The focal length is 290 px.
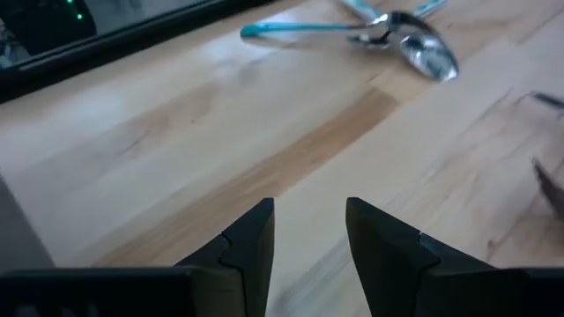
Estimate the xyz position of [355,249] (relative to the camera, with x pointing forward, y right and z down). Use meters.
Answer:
(0.095, 0.024, 0.030)

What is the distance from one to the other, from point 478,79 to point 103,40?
13.35 inches

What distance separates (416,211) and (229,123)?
0.14 metres

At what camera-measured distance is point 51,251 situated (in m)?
0.15

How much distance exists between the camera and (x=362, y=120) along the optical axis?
0.21m

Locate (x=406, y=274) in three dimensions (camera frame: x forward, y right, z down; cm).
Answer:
(6.4, 2.8, 2.6)

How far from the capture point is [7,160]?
0.651 feet

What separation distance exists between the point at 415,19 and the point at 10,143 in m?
0.34

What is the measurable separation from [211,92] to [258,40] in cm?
9.0

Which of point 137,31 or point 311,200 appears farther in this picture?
point 137,31

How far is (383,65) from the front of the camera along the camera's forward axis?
253mm

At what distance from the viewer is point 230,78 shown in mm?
250

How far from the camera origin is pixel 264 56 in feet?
0.89

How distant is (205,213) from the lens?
165 millimetres

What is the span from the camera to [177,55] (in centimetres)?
27.8

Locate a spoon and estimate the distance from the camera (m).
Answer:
(423, 48), 0.244 m

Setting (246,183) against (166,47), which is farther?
(166,47)

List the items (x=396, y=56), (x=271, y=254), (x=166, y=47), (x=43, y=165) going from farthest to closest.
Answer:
(x=166, y=47) > (x=396, y=56) > (x=43, y=165) > (x=271, y=254)
